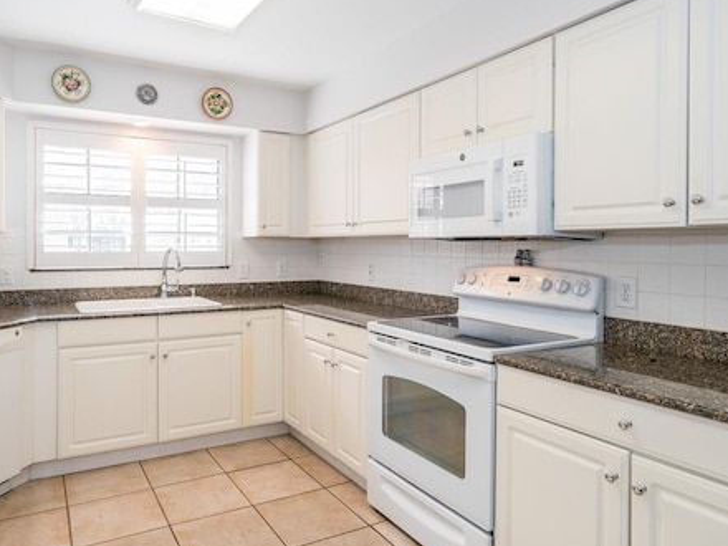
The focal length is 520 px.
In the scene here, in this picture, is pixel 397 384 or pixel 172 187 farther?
pixel 172 187

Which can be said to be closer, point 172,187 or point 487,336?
point 487,336

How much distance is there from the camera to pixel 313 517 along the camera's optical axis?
2.41 meters

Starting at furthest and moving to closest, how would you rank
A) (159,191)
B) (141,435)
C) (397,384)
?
1. (159,191)
2. (141,435)
3. (397,384)

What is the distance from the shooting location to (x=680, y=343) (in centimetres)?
200

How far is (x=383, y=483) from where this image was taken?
244 centimetres

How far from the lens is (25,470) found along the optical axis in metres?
2.57

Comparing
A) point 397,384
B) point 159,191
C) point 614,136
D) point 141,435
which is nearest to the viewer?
point 614,136

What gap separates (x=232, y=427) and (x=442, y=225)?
1827 mm

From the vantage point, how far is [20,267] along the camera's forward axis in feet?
9.75

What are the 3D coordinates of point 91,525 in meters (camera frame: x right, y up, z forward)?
(-1.22, -1.13, 2.21)

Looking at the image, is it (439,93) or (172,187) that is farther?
(172,187)

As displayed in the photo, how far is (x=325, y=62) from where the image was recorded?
3.11 m

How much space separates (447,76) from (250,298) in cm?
202

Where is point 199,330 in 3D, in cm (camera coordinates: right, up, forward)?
(-100, -34, 302)

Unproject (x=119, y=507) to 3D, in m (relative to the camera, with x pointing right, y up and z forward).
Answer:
(-1.17, -1.12, 2.39)

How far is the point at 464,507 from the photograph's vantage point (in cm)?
199

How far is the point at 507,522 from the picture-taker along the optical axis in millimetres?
1862

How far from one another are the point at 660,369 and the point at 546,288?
0.63m

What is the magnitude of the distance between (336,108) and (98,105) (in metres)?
1.48

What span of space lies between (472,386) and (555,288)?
0.63 metres

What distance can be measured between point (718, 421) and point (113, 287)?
10.4ft

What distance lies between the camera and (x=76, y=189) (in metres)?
3.16
